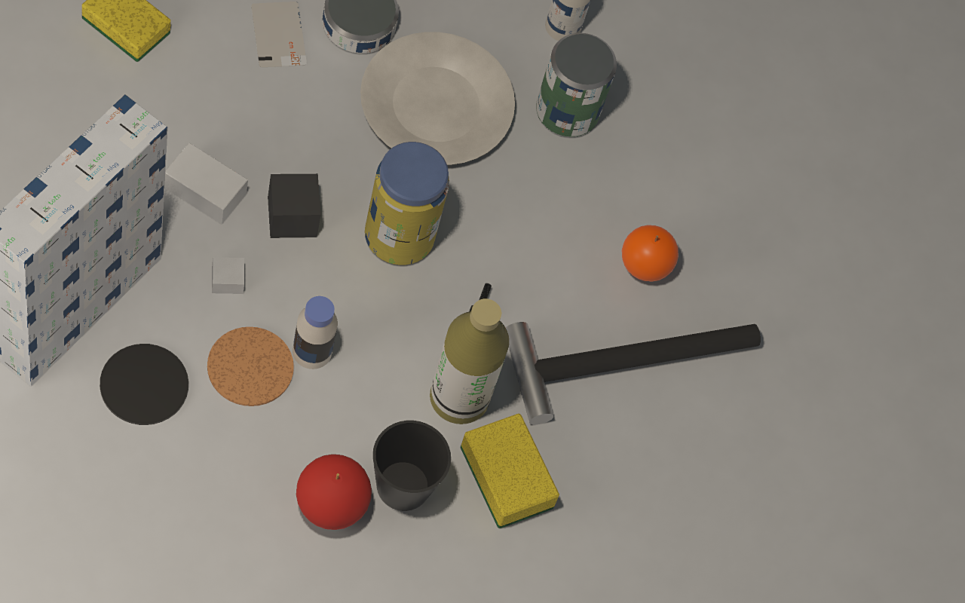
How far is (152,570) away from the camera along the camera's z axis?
2.460 metres

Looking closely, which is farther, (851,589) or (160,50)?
(160,50)

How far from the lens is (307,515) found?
8.112ft

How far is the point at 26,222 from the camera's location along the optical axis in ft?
7.567

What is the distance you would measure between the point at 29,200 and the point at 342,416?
1.432 feet

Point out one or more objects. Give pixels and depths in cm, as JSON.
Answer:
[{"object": "coaster", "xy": [250, 366], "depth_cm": 257.3}, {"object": "box", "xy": [80, 237], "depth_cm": 236.8}]

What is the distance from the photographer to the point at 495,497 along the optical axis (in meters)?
2.510

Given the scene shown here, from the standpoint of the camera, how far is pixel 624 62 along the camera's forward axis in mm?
2821

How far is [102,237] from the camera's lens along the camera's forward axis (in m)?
2.422

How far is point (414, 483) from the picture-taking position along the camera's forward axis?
2539 millimetres

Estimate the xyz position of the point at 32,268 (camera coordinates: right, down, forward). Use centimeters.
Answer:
(-42.8, -3.1, 231.3)

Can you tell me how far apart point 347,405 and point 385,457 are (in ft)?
0.275

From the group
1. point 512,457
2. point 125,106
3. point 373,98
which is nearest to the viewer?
point 125,106

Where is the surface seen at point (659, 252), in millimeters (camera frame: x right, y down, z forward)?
(192, -54, 2648)

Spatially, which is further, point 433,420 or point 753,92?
point 753,92

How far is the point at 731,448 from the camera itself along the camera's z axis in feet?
8.580

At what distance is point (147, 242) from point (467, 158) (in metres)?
0.384

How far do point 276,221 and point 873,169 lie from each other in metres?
0.700
